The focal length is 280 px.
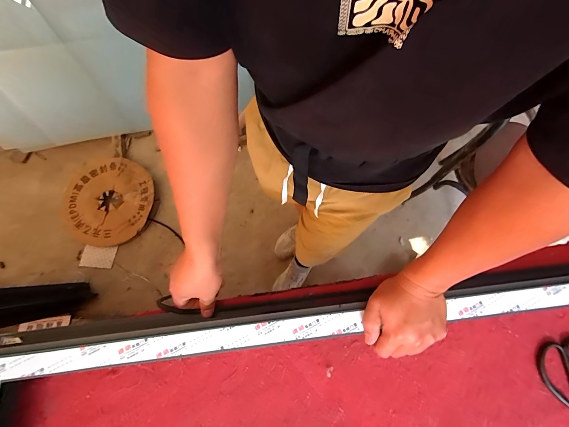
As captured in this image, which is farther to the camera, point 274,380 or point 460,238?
point 274,380

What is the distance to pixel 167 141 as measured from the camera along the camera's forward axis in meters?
0.349

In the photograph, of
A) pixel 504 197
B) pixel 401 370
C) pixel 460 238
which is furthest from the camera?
pixel 401 370

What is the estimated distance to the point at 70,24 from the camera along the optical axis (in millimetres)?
1208

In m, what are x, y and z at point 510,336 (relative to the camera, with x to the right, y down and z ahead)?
(0.403, 0.221, 0.509)

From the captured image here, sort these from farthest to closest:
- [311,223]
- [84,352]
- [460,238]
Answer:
[311,223], [84,352], [460,238]

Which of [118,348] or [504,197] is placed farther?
[118,348]

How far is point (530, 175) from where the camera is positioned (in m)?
0.266

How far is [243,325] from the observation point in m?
0.458

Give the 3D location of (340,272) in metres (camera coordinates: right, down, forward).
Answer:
(0.265, 0.281, 1.350)

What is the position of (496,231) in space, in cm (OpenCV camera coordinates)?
(21.7, 1.8, 29.2)

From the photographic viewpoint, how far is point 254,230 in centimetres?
144.8

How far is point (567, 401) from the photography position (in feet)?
1.561

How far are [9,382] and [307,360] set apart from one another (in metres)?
0.465

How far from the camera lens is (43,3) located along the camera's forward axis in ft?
3.525

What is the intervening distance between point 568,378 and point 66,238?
1971mm

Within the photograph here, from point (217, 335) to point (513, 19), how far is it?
481 millimetres

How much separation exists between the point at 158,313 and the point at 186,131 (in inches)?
13.87

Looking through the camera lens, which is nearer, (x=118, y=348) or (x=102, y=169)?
(x=118, y=348)

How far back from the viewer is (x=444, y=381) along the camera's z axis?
1.602 feet

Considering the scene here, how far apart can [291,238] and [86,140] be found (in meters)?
1.389

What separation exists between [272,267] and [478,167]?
0.952 meters

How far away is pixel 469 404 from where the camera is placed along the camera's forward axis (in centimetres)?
47.7
